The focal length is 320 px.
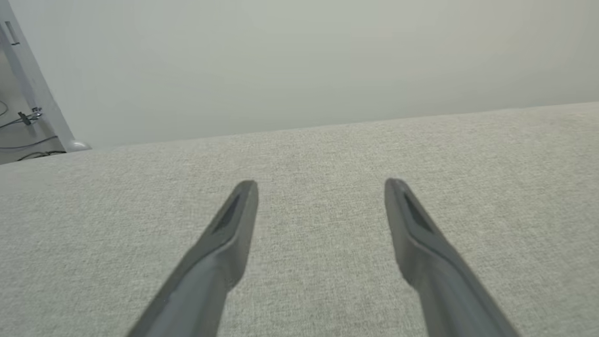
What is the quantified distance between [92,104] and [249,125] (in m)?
0.273

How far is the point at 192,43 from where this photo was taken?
50.0 centimetres

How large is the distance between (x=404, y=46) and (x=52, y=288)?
53.2cm

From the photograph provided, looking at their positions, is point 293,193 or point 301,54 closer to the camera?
point 293,193

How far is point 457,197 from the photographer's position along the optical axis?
23.2cm

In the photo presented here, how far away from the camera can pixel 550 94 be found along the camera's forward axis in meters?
0.581

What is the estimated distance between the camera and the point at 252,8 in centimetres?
47.4

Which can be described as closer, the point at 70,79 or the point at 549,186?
the point at 549,186

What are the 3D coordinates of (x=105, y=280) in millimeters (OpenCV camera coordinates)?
(-117, 68, 192)

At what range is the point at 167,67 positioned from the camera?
52.2 centimetres

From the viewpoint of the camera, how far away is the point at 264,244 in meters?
0.206

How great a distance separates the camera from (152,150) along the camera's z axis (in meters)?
0.338

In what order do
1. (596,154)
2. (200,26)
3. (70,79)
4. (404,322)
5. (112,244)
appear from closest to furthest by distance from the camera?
(404,322)
(112,244)
(596,154)
(200,26)
(70,79)

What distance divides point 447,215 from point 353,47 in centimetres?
37.5

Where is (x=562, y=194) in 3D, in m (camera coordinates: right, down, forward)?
(0.195, 0.019, 0.227)

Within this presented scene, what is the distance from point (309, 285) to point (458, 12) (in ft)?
1.641

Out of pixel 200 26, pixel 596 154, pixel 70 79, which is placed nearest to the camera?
pixel 596 154

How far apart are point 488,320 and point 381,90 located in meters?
0.539

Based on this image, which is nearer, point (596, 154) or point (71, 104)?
point (596, 154)

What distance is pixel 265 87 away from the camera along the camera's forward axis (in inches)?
21.60

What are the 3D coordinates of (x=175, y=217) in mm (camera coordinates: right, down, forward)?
(-90, 36, 233)

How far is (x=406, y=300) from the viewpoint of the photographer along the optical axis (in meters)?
0.168

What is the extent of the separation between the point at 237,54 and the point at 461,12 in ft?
1.176
